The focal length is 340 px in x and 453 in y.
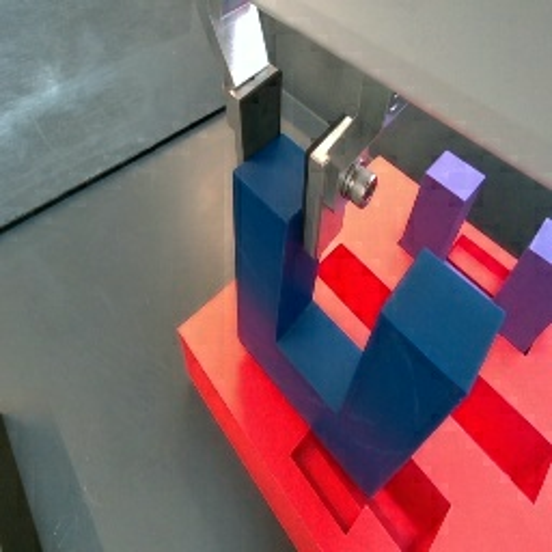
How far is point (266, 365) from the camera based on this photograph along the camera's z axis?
19.7 centimetres

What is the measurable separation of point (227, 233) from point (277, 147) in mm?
203

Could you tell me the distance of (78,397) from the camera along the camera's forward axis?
0.255 m

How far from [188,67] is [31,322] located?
288 mm

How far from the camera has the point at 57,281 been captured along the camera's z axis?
308 mm

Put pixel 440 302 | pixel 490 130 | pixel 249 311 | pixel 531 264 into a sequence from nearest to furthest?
1. pixel 490 130
2. pixel 440 302
3. pixel 249 311
4. pixel 531 264

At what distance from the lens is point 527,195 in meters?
0.315

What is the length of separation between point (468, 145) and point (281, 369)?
0.948 feet

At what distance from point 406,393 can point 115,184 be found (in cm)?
35.5

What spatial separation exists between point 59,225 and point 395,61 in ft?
1.195

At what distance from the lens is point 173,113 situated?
0.415m

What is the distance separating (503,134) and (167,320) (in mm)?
270

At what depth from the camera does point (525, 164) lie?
2.43 inches

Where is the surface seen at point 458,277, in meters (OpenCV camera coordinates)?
(0.066, 0.000, 0.118)

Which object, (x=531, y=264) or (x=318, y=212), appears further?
(x=531, y=264)

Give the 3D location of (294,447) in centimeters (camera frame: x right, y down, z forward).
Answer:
(1.4, 7.3, 19.1)

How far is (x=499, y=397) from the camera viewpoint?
0.212 meters

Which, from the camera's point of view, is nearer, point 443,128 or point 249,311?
point 249,311

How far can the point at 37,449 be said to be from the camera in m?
0.236

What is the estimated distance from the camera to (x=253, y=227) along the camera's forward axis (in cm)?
14.5

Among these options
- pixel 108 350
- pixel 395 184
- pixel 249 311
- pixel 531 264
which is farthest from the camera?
pixel 395 184

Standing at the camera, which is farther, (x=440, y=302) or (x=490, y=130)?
(x=440, y=302)

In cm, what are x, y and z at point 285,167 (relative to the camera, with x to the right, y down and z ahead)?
(0.7, -3.4, 14.2)
